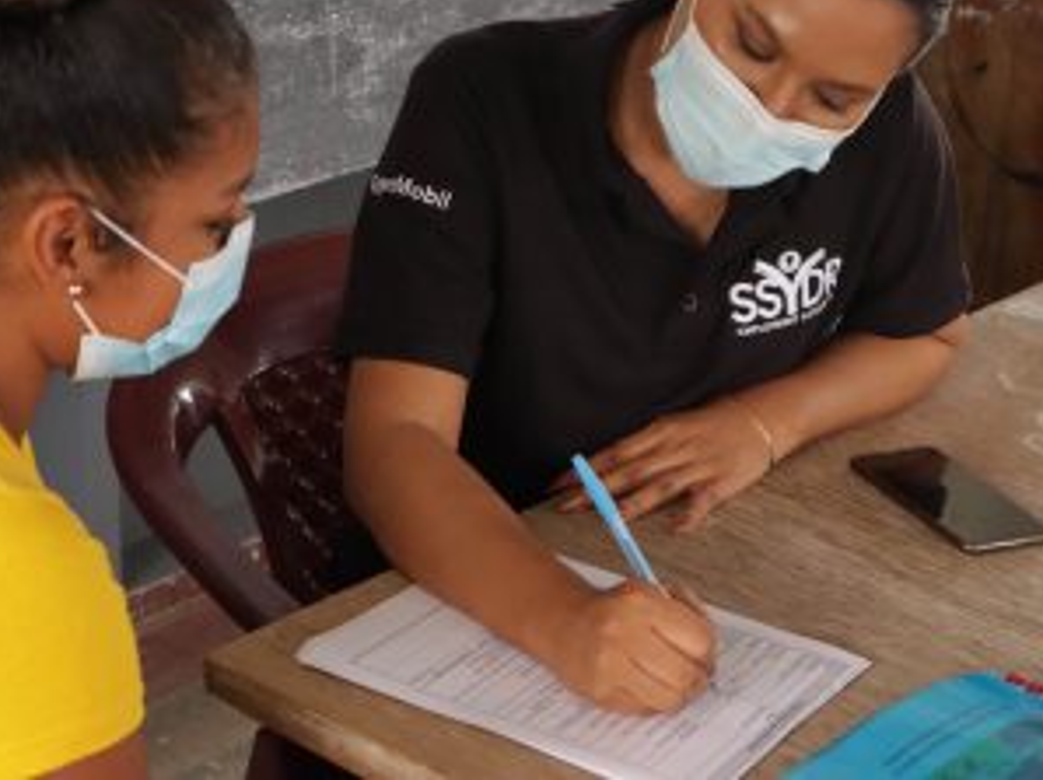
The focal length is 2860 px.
Of the point at (197, 173) and the blue and white face mask at (729, 117), is the latter farther from the camera?
Options: Yes | No

Yes

Camera distance of the smartphone?
Options: 1.74 meters | 3.04 meters

1.74 meters

If you measured straight from the blue pen at (621, 529) to the point at (197, 173) with a ruler, what would you get?
Options: 0.33 meters | 0.22 meters

0.33 meters

Judging by depth only, is the point at (236, 424) nearer to the viewer than the blue pen at (621, 529)?
Options: Yes | No

No

Does the point at (561, 152) fall at a range of less than 1 meter from the camera?
Options: No | Yes

No

How far are the point at (561, 152) and the smartphone at (950, 498) from each other?
Options: 0.54 meters | 0.32 meters

0.32 meters

